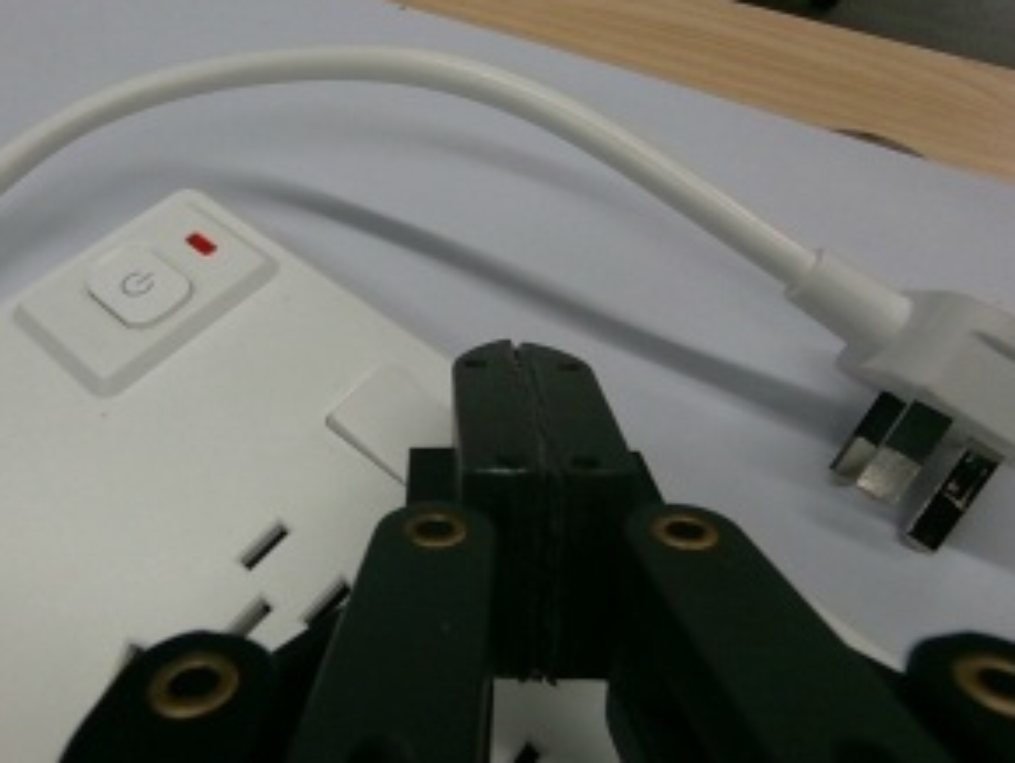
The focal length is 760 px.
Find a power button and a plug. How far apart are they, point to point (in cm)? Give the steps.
Power button: at (138, 288), depth ≈ 13.1 cm
Plug: at (995, 393), depth ≈ 11.2 cm
Difference across the image ≈ 13.6 cm
Depth difference = 13.1 − 11.2 = 1.9 cm
Total distance = √(difference across the image² + depth difference²) = √(13.6² + 1.9²) = 13.7 cm
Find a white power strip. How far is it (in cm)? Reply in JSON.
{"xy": [110, 481], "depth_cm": 11.1}
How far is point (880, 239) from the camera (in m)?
0.179
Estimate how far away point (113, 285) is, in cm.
13.2
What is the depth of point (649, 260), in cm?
17.4
